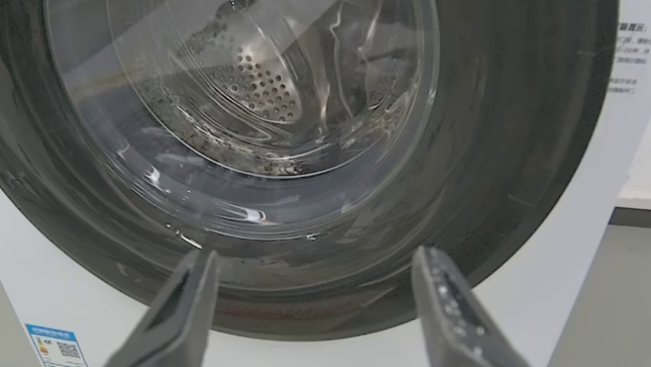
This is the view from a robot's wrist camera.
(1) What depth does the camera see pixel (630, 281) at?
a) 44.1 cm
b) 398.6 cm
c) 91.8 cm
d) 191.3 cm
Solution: c
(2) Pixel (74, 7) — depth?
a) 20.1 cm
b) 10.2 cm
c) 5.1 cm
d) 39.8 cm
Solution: d
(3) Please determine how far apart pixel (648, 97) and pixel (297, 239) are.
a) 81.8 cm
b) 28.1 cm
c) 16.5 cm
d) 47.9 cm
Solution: b
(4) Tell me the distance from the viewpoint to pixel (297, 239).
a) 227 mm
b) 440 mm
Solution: b
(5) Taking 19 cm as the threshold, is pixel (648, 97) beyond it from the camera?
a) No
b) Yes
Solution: b
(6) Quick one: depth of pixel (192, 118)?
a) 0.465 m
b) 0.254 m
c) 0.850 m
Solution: a
